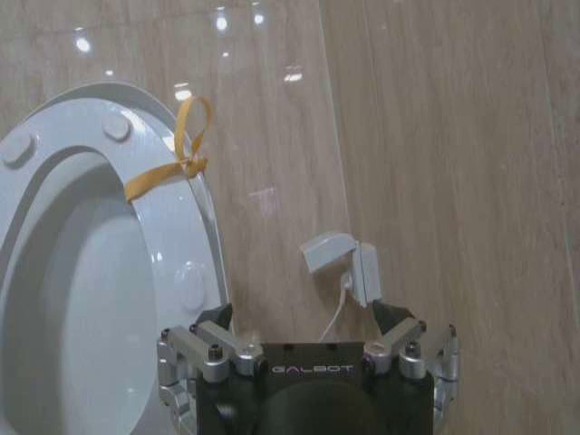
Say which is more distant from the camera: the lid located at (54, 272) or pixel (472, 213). The lid located at (54, 272)
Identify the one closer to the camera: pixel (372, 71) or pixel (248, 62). Pixel (372, 71)
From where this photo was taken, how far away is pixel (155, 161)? 39cm
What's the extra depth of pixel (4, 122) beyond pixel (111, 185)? 20cm
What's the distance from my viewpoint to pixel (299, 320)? 67cm
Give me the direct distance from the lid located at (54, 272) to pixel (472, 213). 57cm
